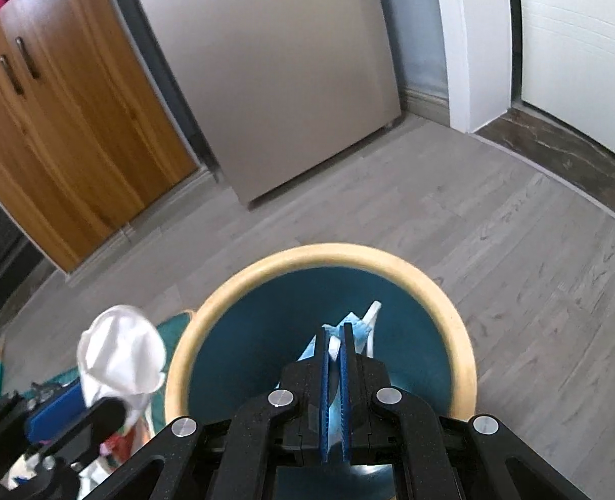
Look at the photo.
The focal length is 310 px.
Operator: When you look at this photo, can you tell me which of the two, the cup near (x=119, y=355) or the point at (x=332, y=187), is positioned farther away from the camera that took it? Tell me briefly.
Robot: The point at (x=332, y=187) is more distant.
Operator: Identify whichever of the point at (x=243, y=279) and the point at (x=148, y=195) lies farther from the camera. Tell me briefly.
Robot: The point at (x=148, y=195) is the farther one.
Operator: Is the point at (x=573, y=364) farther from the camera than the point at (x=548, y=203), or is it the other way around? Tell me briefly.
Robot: That's the point at (x=548, y=203).
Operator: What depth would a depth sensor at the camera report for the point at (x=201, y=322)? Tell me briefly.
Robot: About 28.3 cm from the camera.
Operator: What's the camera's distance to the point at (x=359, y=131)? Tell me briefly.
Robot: Close to 83.3 cm.
